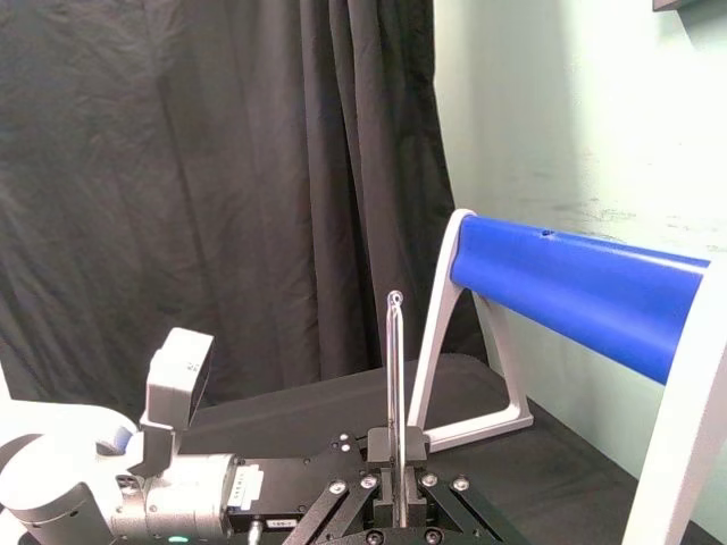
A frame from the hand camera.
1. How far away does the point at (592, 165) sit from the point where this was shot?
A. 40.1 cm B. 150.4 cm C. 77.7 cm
C
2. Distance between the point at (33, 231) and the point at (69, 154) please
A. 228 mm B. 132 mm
A
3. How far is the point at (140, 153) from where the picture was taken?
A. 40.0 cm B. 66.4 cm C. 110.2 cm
C
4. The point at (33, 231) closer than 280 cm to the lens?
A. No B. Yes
B
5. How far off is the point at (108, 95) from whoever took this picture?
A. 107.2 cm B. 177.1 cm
A
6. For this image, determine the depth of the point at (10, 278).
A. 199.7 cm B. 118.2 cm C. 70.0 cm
B
